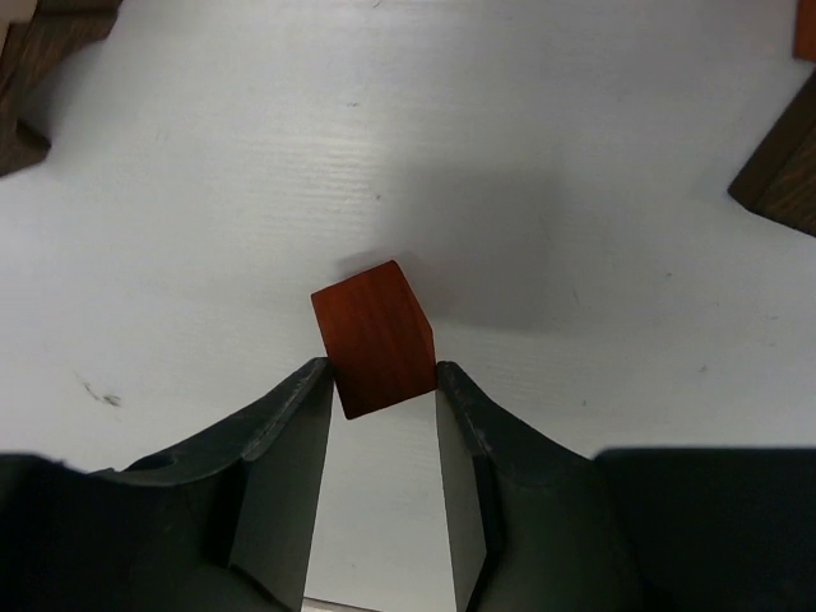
find the forward offset of the dark brown block near (774, 185) from the fingertips along the gripper's pointing direction
Tell me briefly.

1.5 cm forward.

What's the sideways correction so the jaws line up with the dark brown block near (774, 185)? Tell me briefly.

9.2 cm to the right.

Can you tell how far the red-brown block near (375, 328) is from the camera? Tell me briefly.

14.6 cm, roughly.

To get my fingers lined up with the red-brown block near (375, 328), which way and how far do I move sideways? Tell me briefly.

Looks like 0.3 cm to the left.

